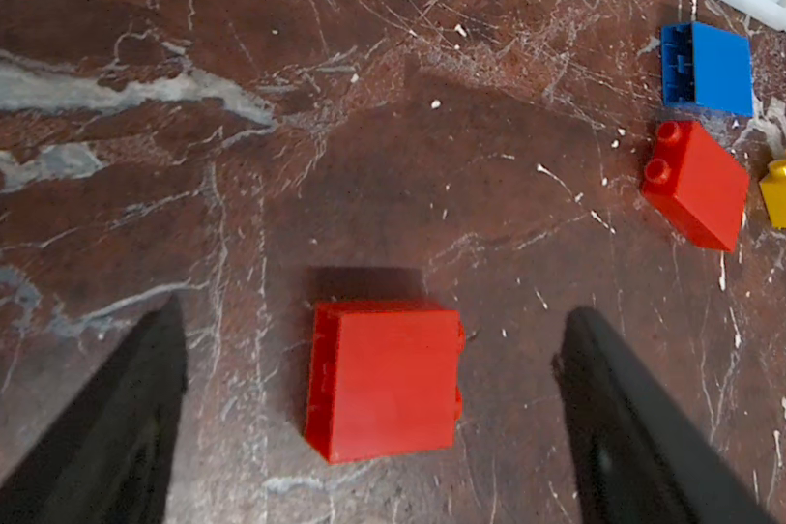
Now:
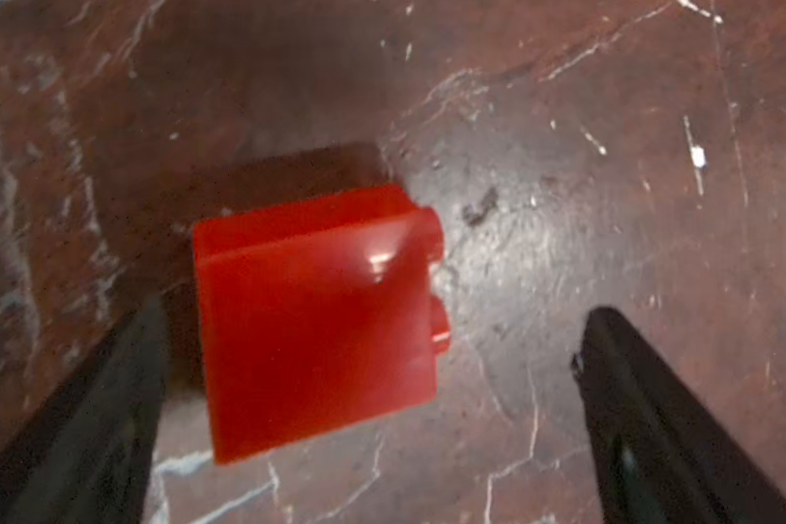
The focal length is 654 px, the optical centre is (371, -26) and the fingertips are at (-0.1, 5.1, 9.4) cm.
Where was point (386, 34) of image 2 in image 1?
[433, 200]
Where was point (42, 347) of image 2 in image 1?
[217, 371]
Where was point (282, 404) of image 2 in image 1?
[366, 430]
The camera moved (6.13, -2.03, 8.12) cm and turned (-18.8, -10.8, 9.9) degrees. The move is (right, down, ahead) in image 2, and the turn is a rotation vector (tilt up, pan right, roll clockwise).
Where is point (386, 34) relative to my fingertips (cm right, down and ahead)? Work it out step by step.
Match in image 1: (433, 200)
Lens distortion: small
With the camera's turn undone = (433, 200) rotated by (18.8, 10.8, -9.9) degrees = (574, -43)
Parallax in x = 574 - 386 = 188 px
Pixels from centre = 574 - 371 = 203 px
Depth = (focal length · move right - pixels from centre · move ahead) / parallax = (654 · 6.13 - 203 · 8.12) / 188 = (4009.02 - 1648.36) / 188 = 2360.66 / 188 = 12.6 cm
Right of the camera = (x - centre x) · depth / focal length = (386 - 371) · 12.6 / 654 = 0.3 cm
Down from the camera = (y - centre y) · depth / focal length = (34 - (-26)) · 12.6 / 654 = 1.2 cm
From the fingertips = (right, down, depth) - fingertips = (0.3, 1.2, 12.6) - (-0.1, 5.1, 9.4) = (0.4, -3.9, 3.2) cm
Between the fingers? no
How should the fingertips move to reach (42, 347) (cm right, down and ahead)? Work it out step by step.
Match in image 1: (217, 371)
Lens distortion: small
With the camera's turn undone = (217, 371) rotated by (18.8, 10.8, -9.9) degrees = (398, 122)
Parallax in x = 398 - 42 = 356 px
Pixels from centre = 398 - 371 = 27 px
Depth = (focal length · move right - pixels from centre · move ahead) / parallax = (654 · 6.13 - 27 · 8.12) / 356 = (4009.02 - 219.24) / 356 = 3789.78 / 356 = 10.6 cm
Right of the camera ≈ -5.4 cm
Down from the camera ≈ 5.7 cm
From the fingertips = (right, down, depth) - fingertips = (-5.4, 5.7, 10.6) - (-0.1, 5.1, 9.4) = (-5.3, 0.6, 1.2) cm
Between the fingers? no
